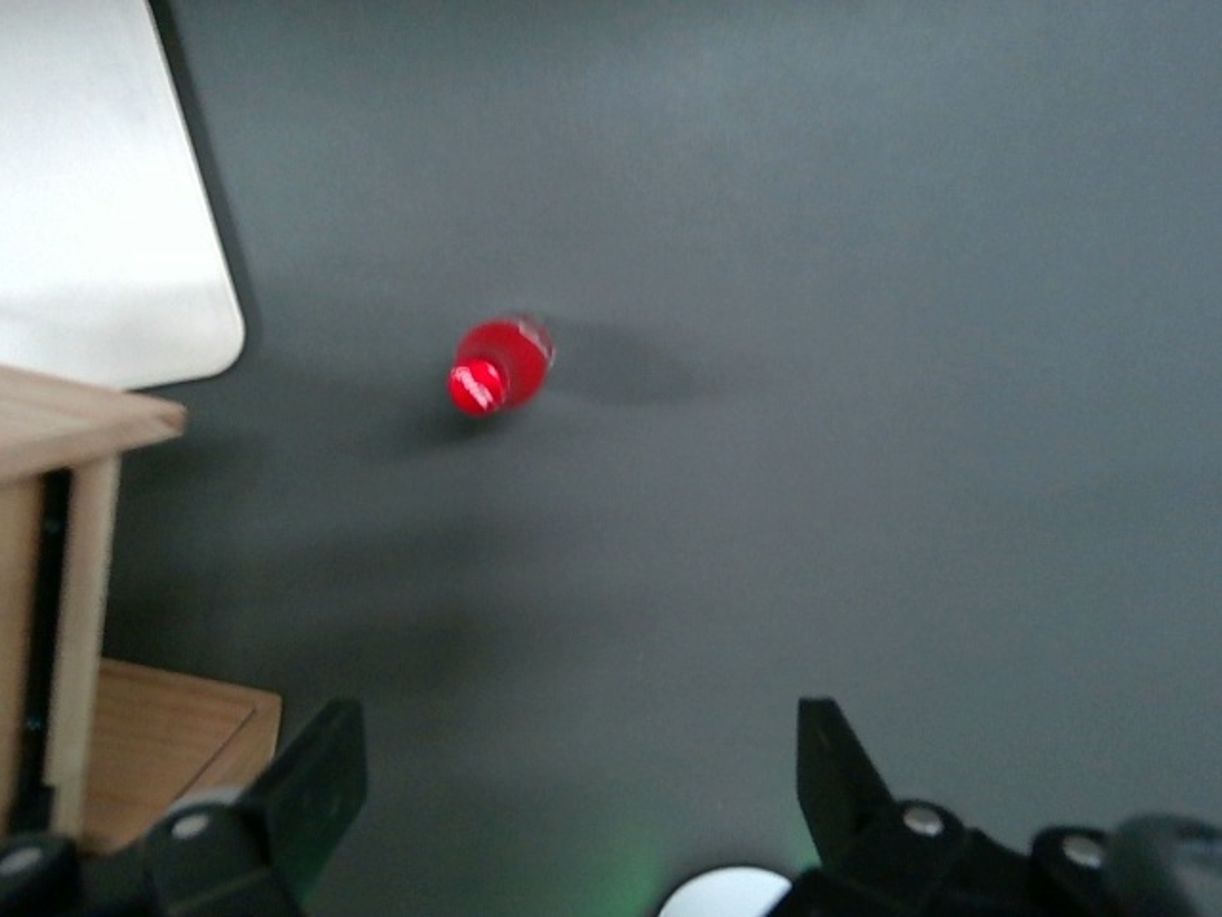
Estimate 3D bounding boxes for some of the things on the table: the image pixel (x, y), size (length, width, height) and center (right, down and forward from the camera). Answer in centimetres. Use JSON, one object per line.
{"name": "red bottle", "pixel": [505, 362], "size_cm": [4.6, 4.4, 15.9], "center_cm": [-5.9, -6.3, 44.9]}

